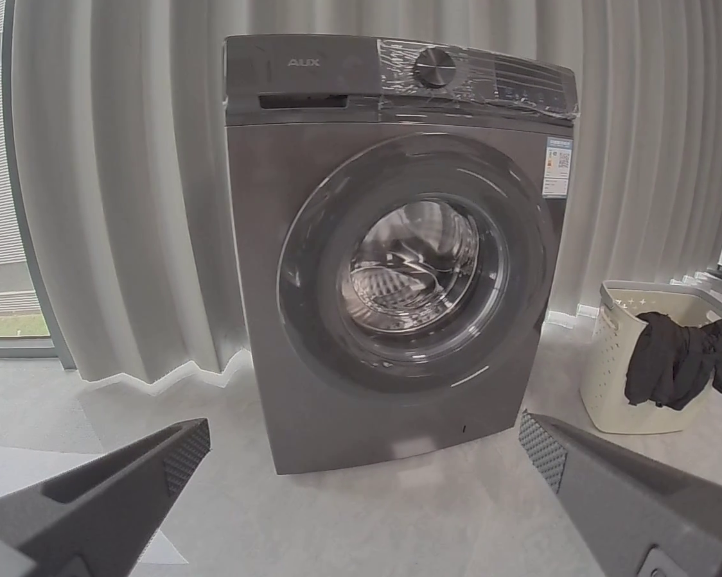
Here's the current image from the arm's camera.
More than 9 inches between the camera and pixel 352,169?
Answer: yes
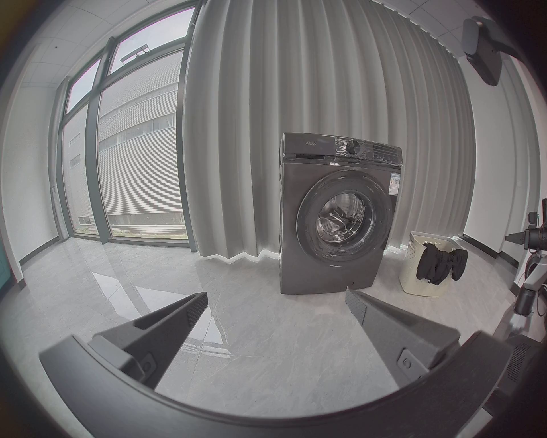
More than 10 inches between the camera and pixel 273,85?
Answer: yes
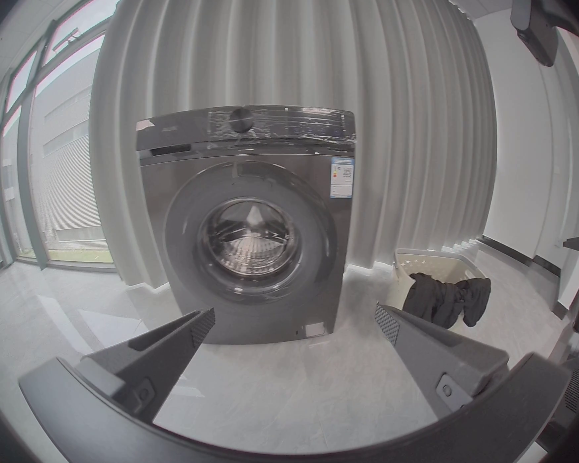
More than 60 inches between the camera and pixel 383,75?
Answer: no
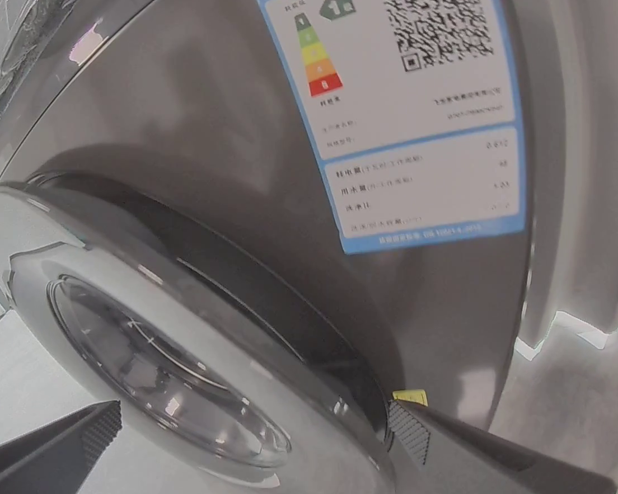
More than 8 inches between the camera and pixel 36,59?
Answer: no
